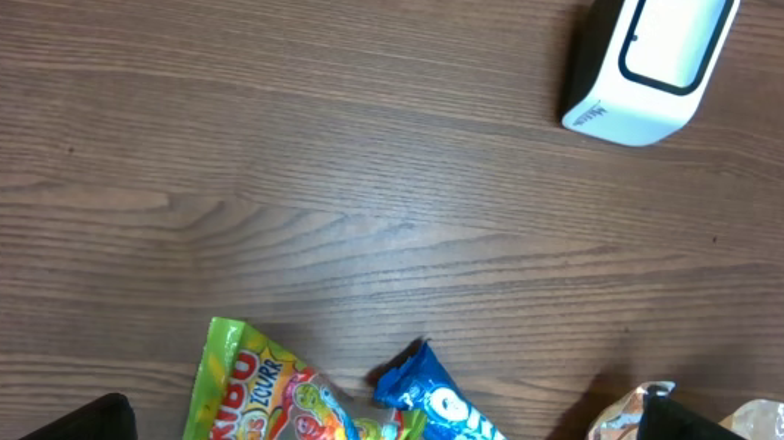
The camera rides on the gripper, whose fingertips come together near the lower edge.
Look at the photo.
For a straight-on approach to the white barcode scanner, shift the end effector 20.2 centimetres right and 6.8 centimetres up.
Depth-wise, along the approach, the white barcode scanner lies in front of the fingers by 31.2 centimetres.
